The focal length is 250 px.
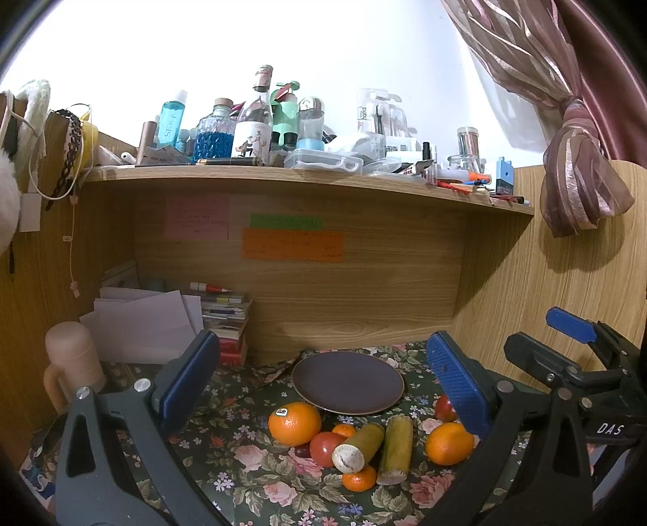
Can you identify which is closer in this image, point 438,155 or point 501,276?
point 501,276

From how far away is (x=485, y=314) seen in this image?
463mm

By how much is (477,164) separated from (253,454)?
612 millimetres

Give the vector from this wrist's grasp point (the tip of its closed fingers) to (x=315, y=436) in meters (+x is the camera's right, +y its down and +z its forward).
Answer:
(-0.010, 0.173, 0.111)

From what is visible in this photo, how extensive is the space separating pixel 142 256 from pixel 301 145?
423mm

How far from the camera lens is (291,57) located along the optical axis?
0.429m

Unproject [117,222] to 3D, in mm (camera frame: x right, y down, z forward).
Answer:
(-402, -76, 356)

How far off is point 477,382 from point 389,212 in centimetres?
47.9

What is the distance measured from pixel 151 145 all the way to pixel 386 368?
0.554 m

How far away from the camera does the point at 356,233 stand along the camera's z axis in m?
0.511

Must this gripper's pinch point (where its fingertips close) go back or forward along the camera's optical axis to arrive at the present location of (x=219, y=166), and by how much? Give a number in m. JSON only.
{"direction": "forward", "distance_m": 0.119}

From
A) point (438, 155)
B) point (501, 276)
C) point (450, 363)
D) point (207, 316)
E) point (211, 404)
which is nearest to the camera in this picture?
point (450, 363)

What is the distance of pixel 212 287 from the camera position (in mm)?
460

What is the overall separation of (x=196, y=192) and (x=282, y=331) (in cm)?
34.4

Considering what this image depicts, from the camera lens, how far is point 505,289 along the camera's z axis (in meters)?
0.410

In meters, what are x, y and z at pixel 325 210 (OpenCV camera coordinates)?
(0.003, -0.103, 0.493)

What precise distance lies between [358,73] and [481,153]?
37.5 centimetres

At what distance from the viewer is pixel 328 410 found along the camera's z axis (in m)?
0.333

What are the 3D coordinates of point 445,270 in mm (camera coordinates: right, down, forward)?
(300, 23, 560)

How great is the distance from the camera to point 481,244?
0.493m

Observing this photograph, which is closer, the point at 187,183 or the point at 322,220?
the point at 187,183

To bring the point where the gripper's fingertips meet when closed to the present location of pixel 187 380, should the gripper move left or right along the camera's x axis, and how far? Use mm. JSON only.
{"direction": "left", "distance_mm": 48}

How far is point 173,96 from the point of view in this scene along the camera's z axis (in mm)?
297

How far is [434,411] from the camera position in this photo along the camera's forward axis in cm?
32.4

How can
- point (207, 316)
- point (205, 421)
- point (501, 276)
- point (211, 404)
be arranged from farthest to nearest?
point (501, 276), point (207, 316), point (211, 404), point (205, 421)

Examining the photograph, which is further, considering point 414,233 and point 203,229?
point 414,233

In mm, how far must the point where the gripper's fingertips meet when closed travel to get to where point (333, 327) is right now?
423
